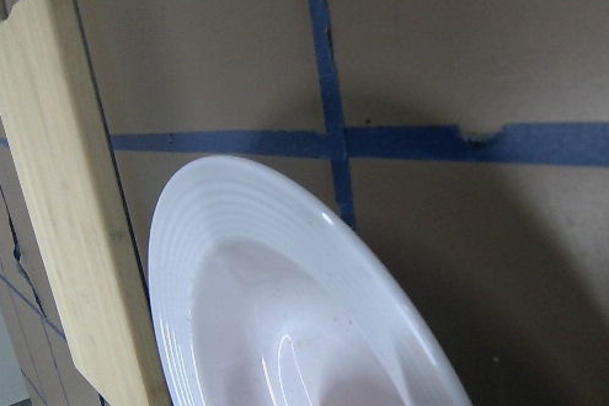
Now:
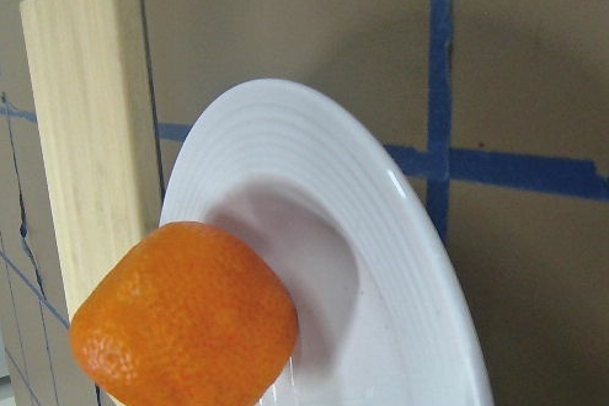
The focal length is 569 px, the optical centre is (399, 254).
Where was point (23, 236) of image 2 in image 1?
[18, 259]
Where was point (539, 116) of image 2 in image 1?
[408, 89]
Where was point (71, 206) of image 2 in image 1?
[49, 224]
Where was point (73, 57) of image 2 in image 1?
[27, 80]
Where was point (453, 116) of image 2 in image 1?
[341, 98]
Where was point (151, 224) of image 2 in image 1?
[116, 233]
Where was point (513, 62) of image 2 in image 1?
[380, 41]
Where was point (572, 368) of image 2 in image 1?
[467, 320]
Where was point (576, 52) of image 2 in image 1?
[427, 25]
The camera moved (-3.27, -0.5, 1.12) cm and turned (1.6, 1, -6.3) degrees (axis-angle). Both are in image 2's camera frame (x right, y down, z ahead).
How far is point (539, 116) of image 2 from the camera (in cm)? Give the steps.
Same point in image 1: (408, 89)
Lens distortion: small
Without the rotation = (408, 89) rotated by (-1.6, -1, 6.3) degrees = (415, 108)
Parallax in x = 415 − 539 = -124 px
Pixels from centre = 415 − 399 = 16 px
Depth = (focal length × move right − pixels from centre × move ahead) ÷ parallax = (569 × (-3.27) − 16 × 1.12) ÷ (-124) = (-1860.63 − 17.92) ÷ (-124) = -1878.55 ÷ (-124) = 15.1 cm
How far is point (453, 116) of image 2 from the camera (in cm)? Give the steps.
Same point in image 1: (341, 98)
Lens distortion: small
Without the rotation = (341, 98) rotated by (-1.6, -1, 6.3) degrees = (348, 109)
Parallax in x = 348 − 453 = -105 px
Pixels from centre = 348 − 399 = -51 px
Depth = (focal length × move right − pixels from centre × move ahead) ÷ parallax = (569 × (-3.27) − (-51) × 1.12) ÷ (-105) = (-1860.63 − (-57.12)) ÷ (-105) = -1803.51 ÷ (-105) = 17.2 cm
